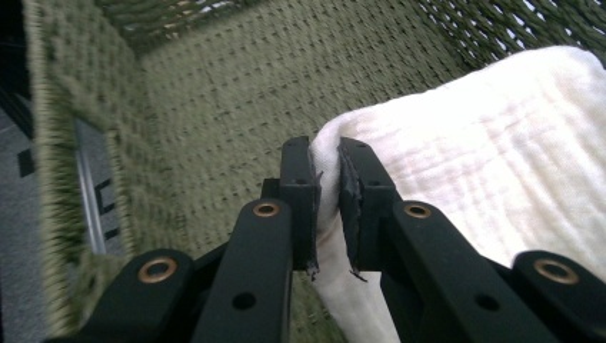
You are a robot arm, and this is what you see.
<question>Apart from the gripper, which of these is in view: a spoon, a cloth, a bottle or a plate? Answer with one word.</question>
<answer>Cloth</answer>
<question>If you measured straight from pixel (295,73) to the cloth at (458,165) with a ruler, what would you get in cm? Just the number.</question>
<answer>18.1</answer>
<question>Find the distance between the cloth at (458,165) and the camera. (Unit: cm) Just the number.</question>
<answer>11.7</answer>
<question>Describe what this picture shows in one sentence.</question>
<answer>A black two-fingered gripper is pinching the edge of a white cloth inside a green woven basket.</answer>
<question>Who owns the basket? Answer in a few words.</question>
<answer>Can't tell from the photo.</answer>
<question>Pixel (295,73) or pixel (359,145): which one is farther away from the camera?</question>
<answer>pixel (295,73)</answer>
